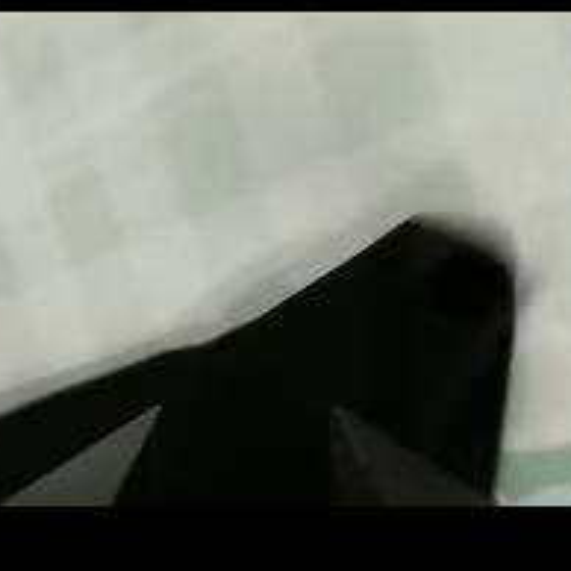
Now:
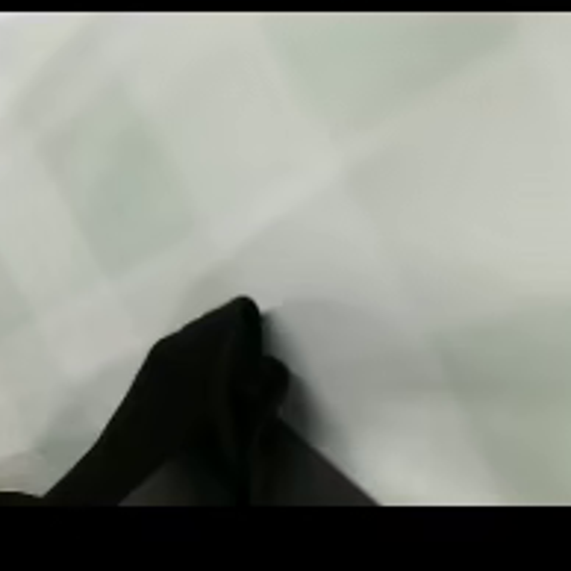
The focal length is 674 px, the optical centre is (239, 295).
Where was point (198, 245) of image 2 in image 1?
[435, 130]
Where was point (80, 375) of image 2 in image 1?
[281, 241]
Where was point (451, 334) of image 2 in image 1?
out of view
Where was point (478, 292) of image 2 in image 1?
out of view
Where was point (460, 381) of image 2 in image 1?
out of view
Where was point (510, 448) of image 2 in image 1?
out of view
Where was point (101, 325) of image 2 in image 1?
[319, 197]
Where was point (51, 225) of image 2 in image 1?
[301, 116]
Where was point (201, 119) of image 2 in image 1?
[469, 39]
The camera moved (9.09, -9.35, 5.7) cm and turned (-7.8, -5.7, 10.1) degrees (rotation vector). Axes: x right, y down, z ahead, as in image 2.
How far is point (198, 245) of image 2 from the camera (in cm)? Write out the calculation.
Same point in image 1: (435, 130)
Lens distortion: small
Without the rotation = (435, 130) rotated by (7.8, 5.7, -10.1) degrees = (478, -20)
Disparity in x = 478 - 198 = 280 px
Pixels from centre = 478 - 239 = 239 px
Depth = (focal length · move right - pixels from centre · move ahead) / disparity = (674 · 9.09 - 239 · 5.7) / 280 = (6126.66 - 1362.3) / 280 = 4764.36 / 280 = 17.0 cm
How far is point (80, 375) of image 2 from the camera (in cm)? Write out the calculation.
Same point in image 1: (281, 241)
Lens distortion: small
Without the rotation = (281, 241) rotated by (7.8, 5.7, -10.1) degrees = (332, 134)
Disparity in x = 332 - 80 = 252 px
Pixels from centre = 332 - 239 = 93 px
Depth = (focal length · move right - pixels from centre · move ahead) / disparity = (674 · 9.09 - 93 · 5.7) / 252 = (6126.66 - 530.1) / 252 = 5596.56 / 252 = 22.2 cm
